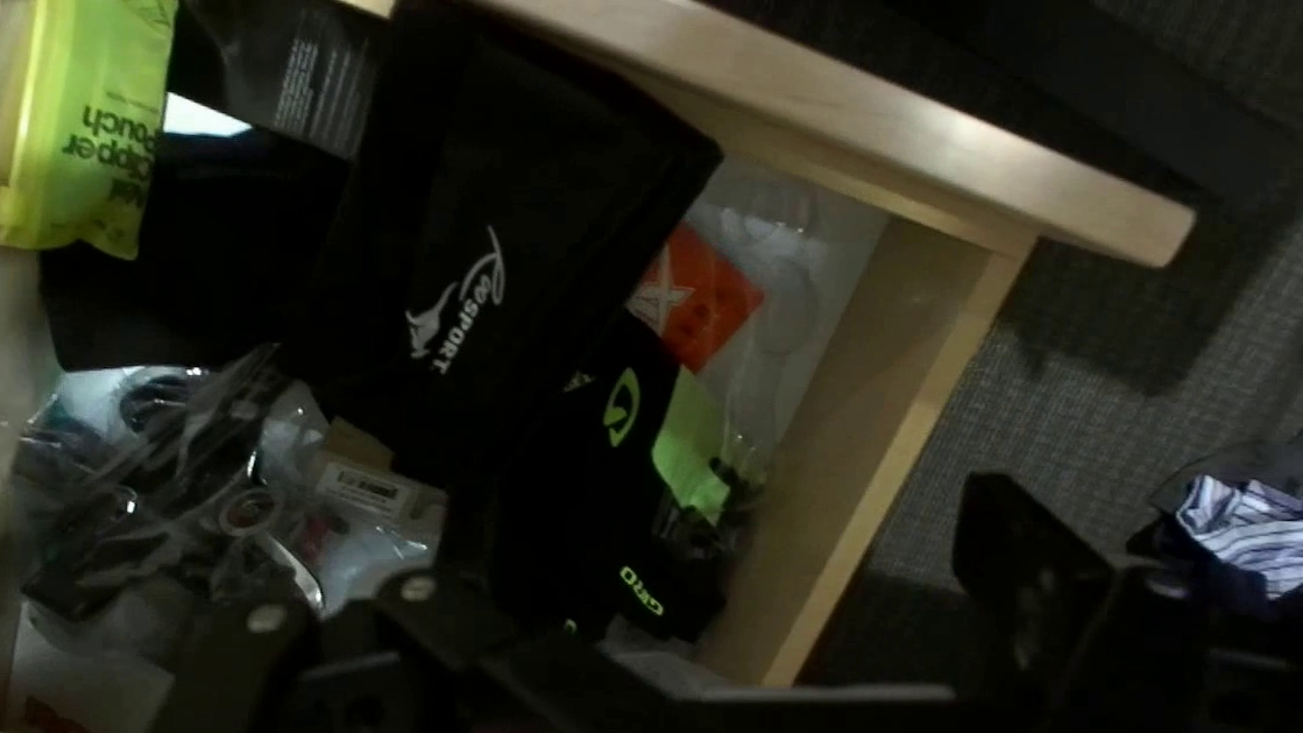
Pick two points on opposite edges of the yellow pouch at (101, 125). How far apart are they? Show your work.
True size ~ 4.7 cm
Edges: (19, 108), (159, 137)
Size in pixels = sqrt((159 - 19)**2 + (137 - 108)**2) = 143 px
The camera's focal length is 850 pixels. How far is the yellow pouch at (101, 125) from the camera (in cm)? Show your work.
Distance = focal length * true size / size in pixels = 850 * 4.7 / 143 = 27.9 cm
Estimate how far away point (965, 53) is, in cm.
85.4
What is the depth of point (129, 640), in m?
0.365
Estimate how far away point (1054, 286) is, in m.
0.969
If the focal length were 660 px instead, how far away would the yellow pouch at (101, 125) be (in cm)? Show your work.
Distance = focal length * true size / size in pixels = 660 * 4.7 / 143 = 21.7 cm
